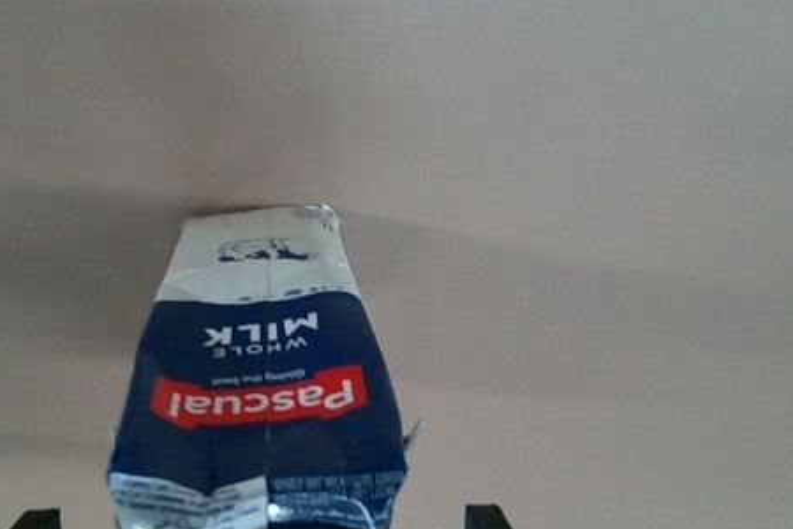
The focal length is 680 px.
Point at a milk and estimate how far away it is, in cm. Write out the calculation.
Position in the image: (256, 445)
Edge pixels: (108, 468), (401, 422)
Size in pixels = √((401 − 108)² + (468 − 422)²) = 297 px
Real size ≈ 6.7 cm
Depth = focal length × real size / size in pixels = 680 × 6.7 / 297 = 15.3 cm
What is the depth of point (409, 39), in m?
0.298
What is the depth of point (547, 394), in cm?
37.7
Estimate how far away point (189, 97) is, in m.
0.306
